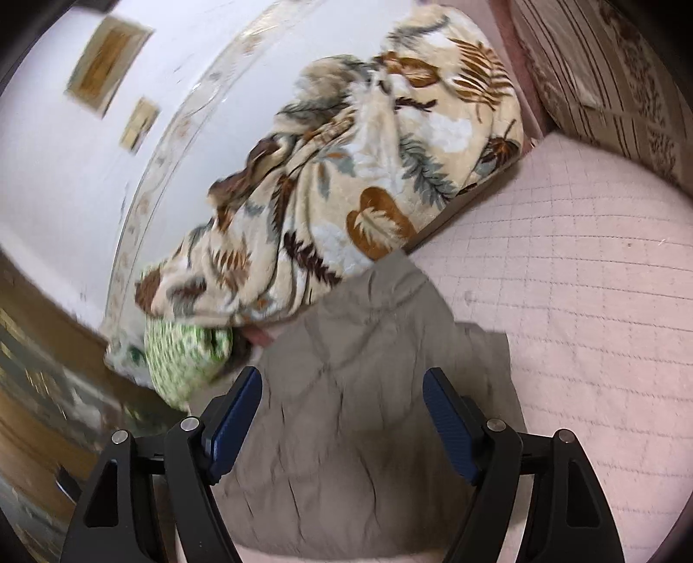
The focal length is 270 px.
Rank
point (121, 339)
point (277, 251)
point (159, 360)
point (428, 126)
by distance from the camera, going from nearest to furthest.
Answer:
point (428, 126), point (277, 251), point (159, 360), point (121, 339)

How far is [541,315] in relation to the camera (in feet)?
0.755

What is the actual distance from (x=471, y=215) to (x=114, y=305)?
1.418 meters

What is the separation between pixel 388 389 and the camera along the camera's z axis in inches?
9.07

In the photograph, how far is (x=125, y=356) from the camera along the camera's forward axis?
34.67 inches

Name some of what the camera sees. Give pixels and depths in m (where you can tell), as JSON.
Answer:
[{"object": "grey quilted jacket", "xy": [360, 416], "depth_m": 0.232}, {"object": "pink bed", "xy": [585, 303]}]

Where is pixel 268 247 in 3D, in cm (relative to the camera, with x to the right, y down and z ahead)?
(-14.1, -9.7, 49.0)

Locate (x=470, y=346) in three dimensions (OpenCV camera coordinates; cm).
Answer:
(10.8, 4.0, 20.4)

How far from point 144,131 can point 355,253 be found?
73.9 centimetres

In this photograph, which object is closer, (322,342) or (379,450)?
(379,450)

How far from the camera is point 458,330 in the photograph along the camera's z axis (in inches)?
8.51

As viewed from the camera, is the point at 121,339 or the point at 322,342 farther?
the point at 121,339

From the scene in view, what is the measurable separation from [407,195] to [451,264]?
122mm

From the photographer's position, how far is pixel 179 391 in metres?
0.701

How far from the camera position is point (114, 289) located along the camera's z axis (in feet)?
2.853

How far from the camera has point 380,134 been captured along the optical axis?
36.1cm

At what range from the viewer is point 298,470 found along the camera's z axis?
23.5 centimetres

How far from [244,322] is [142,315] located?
2.729 ft
